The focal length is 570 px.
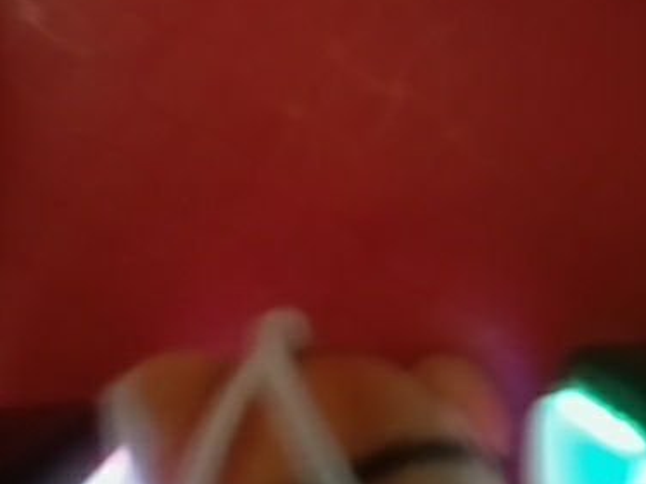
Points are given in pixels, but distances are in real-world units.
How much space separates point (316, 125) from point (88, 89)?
0.094 feet

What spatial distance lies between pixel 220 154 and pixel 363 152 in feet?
0.058

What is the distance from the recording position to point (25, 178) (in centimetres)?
7.1

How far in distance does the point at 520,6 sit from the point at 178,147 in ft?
0.151

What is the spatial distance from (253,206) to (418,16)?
0.031 meters

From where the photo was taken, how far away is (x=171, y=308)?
0.071 meters

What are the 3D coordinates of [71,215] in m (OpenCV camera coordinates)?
(-0.031, -0.003, 0.072)

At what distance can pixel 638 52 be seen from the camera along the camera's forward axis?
0.223ft

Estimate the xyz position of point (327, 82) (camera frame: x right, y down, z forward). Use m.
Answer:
(0.000, -0.020, 0.070)

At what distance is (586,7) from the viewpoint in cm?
6.8

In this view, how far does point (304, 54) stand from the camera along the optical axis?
0.070 metres

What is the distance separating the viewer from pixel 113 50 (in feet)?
0.231

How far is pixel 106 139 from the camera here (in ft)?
0.233

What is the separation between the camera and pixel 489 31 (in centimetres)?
6.9

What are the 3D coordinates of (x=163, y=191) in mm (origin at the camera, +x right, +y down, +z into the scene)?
(-20, -6, 71)

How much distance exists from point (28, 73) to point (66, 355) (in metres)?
0.035

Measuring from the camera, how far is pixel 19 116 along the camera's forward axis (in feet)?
0.233
